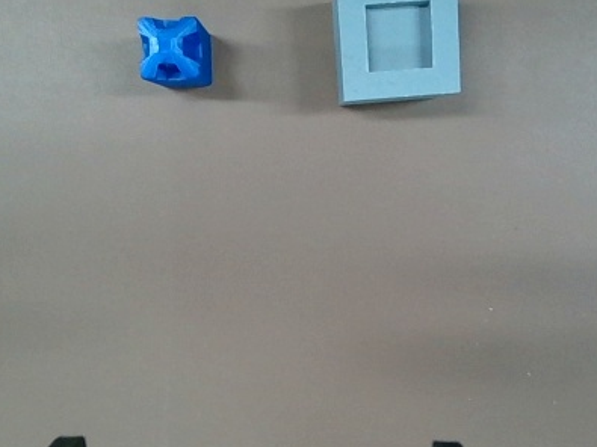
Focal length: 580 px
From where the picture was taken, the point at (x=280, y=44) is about 52.1 centimeters away.
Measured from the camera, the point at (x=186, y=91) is 52.6 centimeters away.
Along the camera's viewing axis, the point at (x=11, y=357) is 56.1 centimeters out.
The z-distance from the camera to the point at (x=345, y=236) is 54.6 centimeters.
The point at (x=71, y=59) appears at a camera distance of 52.2 centimeters.
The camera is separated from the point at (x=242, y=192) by 54.0 centimeters.
